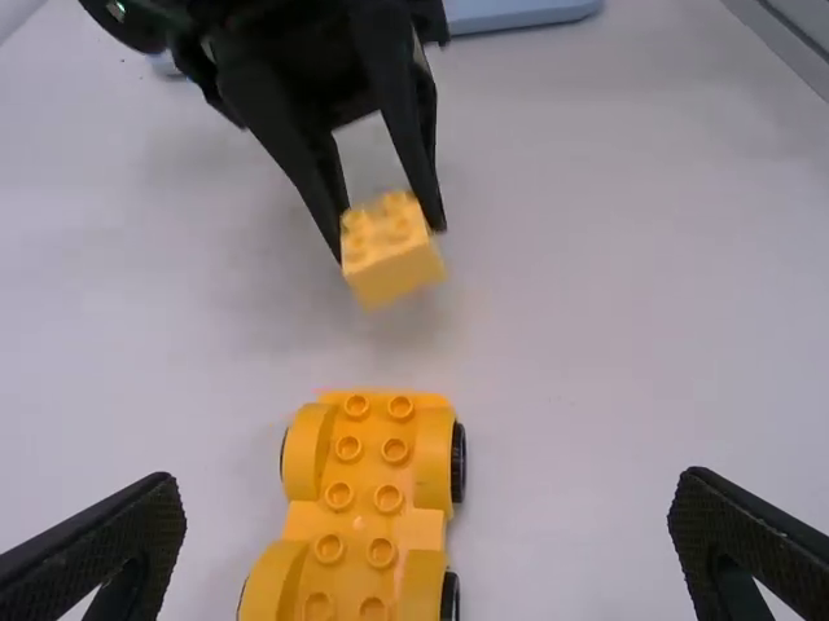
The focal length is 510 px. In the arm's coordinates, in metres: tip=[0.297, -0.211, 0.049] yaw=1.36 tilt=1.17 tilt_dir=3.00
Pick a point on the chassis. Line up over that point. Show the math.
Chassis: pixel (369, 519)
Going straight down, the gripper lands at: (476, 597)
Offset right in the image ≈ -0.029 m
Offset up in the image ≈ 0.018 m
Image right, in the arm's axes = (cos(yaw), sin(yaw)) = (cos(1.36), sin(1.36)) = (0.209, 0.978)
Image up, in the arm's axes = (-sin(yaw), cos(yaw)) = (-0.978, 0.209)
Move = offset right * image right + offset up * image up = -0.029 * (0.209, 0.978) + 0.018 * (-0.978, 0.209) = (-0.024, -0.025) m
New position = tip + move = (0.297, -0.211) + (-0.024, -0.025) = (0.273, -0.236) m
Length of the move = sqrt((-0.024)^2 + (-0.025)^2) = 0.035 m
Lined up to begin with (within 0.02 m)? 0.035 >= 0.02, so no
